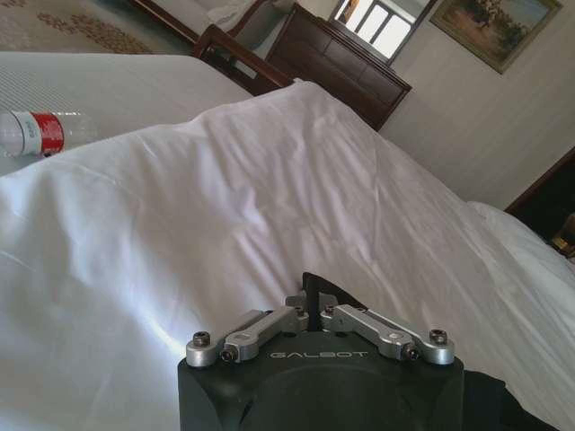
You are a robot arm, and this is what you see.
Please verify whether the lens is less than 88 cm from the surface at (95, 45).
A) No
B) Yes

A

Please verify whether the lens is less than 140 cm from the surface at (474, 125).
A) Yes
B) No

B

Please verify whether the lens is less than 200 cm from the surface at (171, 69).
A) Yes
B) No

A

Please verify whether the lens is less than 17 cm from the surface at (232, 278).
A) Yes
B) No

B

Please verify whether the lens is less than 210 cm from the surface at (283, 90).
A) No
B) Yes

B

